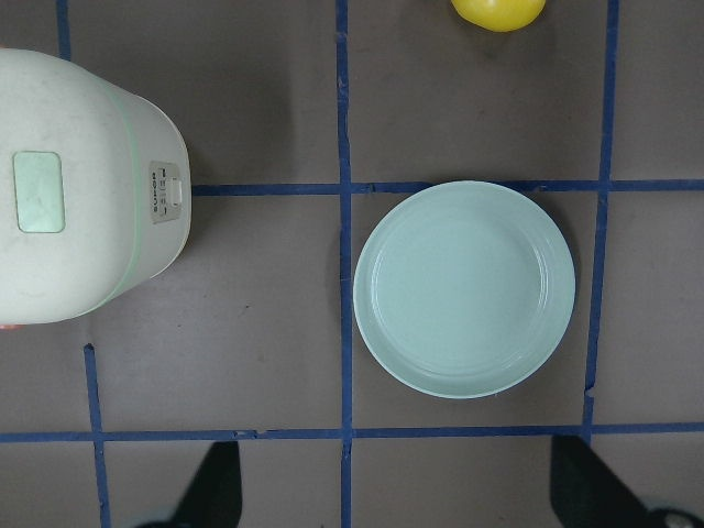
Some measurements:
In the gripper's frame, the pale green rectangular button sits relative to its pointing line, up or down, at 10 centimetres up.
Taken left-right from the claw, the pale green rectangular button is located 19 centimetres to the left.
From the viewpoint of this photo, the pale green rectangular button is 28 centimetres away.
